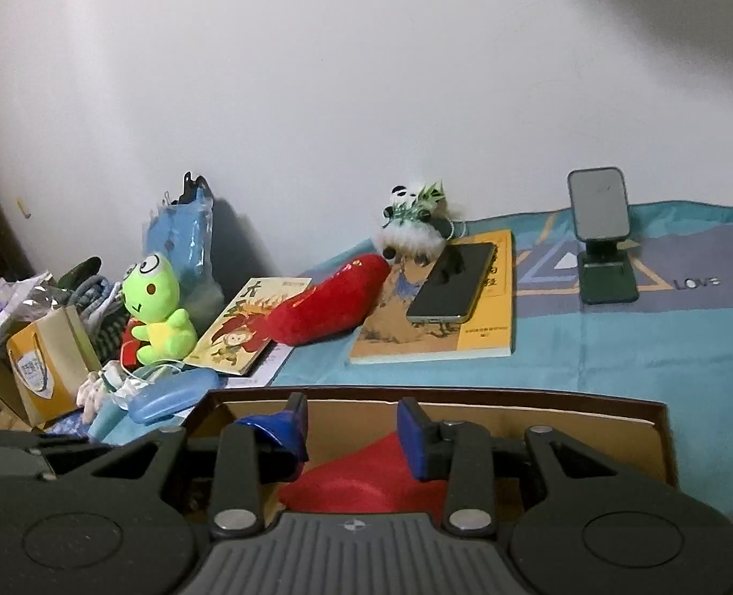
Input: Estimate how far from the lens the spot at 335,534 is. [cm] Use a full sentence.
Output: The distance from the camera to the spot at 335,534 is 5.7 centimetres.
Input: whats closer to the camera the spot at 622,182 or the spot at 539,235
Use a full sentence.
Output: Between the spot at 622,182 and the spot at 539,235, the one more in the foreground is the spot at 622,182.
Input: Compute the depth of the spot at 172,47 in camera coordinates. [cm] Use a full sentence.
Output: From the lens, the spot at 172,47 is about 52.9 centimetres away.
